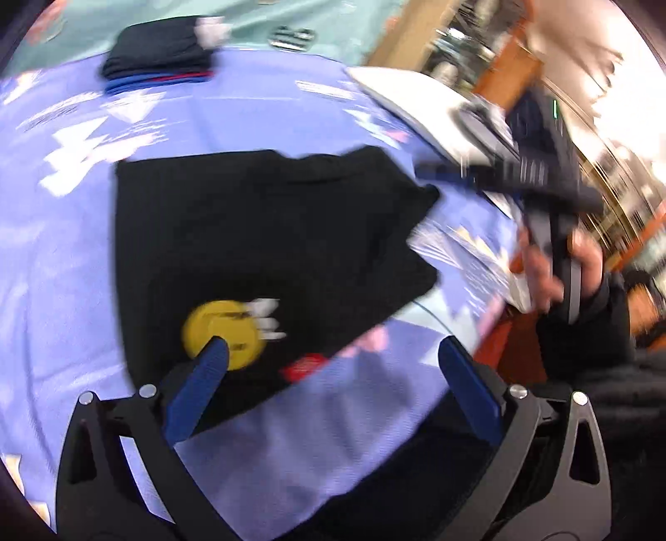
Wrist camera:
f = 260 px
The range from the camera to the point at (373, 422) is 0.148 m.
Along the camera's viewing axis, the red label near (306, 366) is 0.157 m out.
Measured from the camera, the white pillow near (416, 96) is 0.580 m away.
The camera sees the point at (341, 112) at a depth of 0.517 m.
